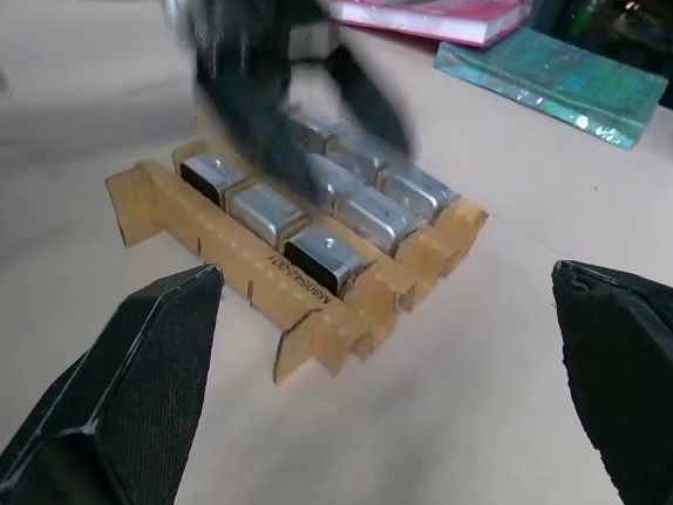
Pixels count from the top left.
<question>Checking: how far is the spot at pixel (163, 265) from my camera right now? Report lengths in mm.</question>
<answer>Roughly 277 mm</answer>
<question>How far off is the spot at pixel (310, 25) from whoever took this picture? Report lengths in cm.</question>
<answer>Roughly 20.7 cm</answer>
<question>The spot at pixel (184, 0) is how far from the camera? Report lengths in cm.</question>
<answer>Roughly 19.7 cm</answer>
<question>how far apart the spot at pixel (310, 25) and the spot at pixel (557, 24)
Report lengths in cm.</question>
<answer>Roughly 80.1 cm</answer>
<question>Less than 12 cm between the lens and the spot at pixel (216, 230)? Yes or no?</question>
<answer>No</answer>
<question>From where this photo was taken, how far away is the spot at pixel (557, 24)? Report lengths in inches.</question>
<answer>Roughly 32.3 in</answer>
